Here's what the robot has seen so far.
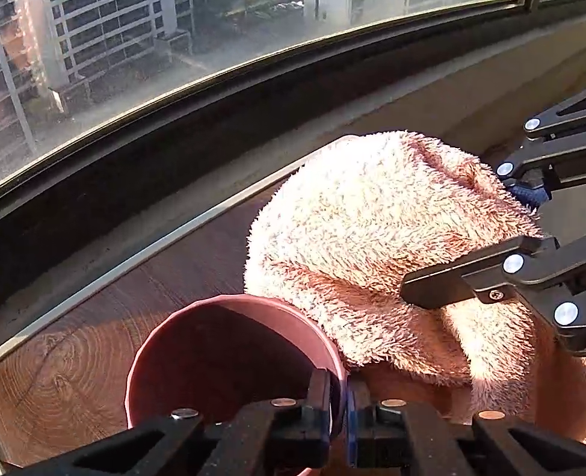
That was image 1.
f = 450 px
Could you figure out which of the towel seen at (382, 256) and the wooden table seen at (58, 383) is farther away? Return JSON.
{"answer": "wooden table"}

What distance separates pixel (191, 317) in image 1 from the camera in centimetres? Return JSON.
{"answer_cm": 16.6}

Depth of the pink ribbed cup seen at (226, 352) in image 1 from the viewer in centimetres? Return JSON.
{"answer_cm": 18.1}

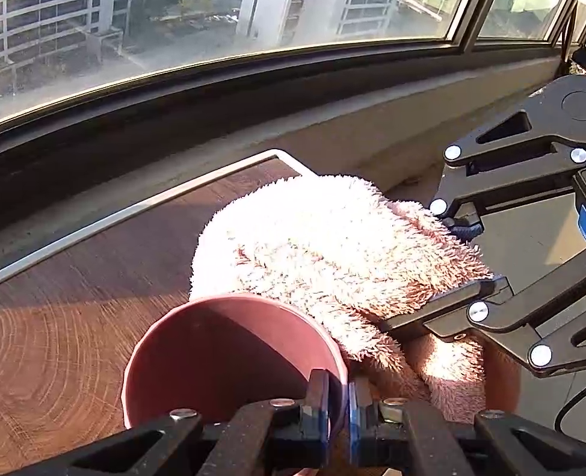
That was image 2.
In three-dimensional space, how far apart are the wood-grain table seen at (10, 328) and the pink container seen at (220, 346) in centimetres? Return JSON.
{"answer_cm": 16.9}

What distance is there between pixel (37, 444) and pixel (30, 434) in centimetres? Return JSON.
{"answer_cm": 0.7}

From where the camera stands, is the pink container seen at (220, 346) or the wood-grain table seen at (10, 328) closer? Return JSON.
{"answer": "pink container"}

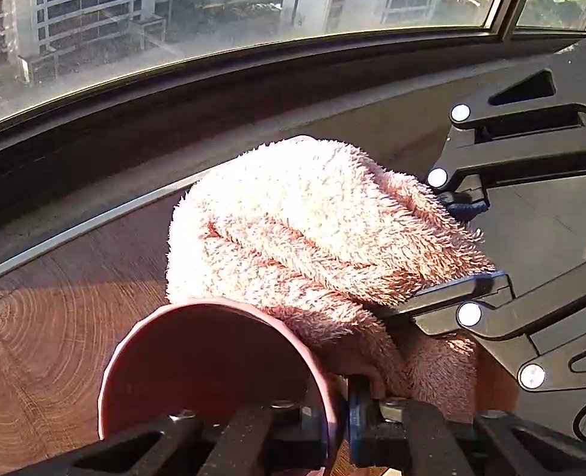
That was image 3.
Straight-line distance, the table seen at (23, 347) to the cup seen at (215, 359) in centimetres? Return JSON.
{"answer_cm": 15.6}

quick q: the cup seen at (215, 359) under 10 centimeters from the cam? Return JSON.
{"answer": false}

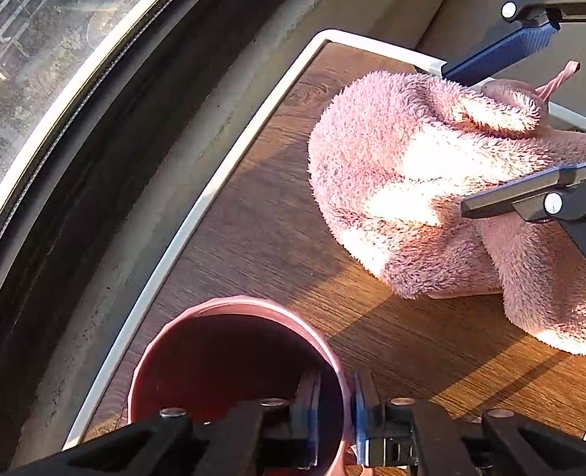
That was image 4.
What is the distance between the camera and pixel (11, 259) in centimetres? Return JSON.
{"answer_cm": 28.3}

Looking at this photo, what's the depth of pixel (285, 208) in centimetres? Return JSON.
{"answer_cm": 28.9}

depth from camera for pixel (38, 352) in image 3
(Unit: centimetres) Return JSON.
{"answer_cm": 24.4}

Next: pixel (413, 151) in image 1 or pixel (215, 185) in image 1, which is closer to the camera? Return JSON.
{"answer": "pixel (413, 151) in image 1"}

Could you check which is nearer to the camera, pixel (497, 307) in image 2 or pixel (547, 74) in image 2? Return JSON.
{"answer": "pixel (497, 307) in image 2"}

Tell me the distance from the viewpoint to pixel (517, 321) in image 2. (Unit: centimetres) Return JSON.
{"answer_cm": 13.3}

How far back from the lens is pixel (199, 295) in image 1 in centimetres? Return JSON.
{"answer_cm": 30.0}

